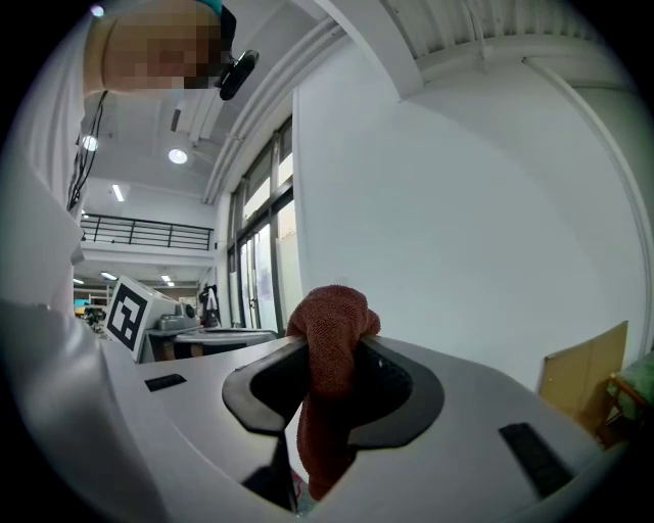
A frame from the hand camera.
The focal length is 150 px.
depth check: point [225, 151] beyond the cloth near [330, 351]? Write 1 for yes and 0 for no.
1
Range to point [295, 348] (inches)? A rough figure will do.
Somewhere near 3in.
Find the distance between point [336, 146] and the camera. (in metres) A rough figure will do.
Roughly 1.09m from the viewpoint.
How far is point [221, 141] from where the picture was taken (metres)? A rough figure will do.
Approximately 2.92m.
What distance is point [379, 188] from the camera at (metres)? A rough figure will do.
About 0.84m.
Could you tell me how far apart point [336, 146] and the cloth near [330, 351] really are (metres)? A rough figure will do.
1.40m
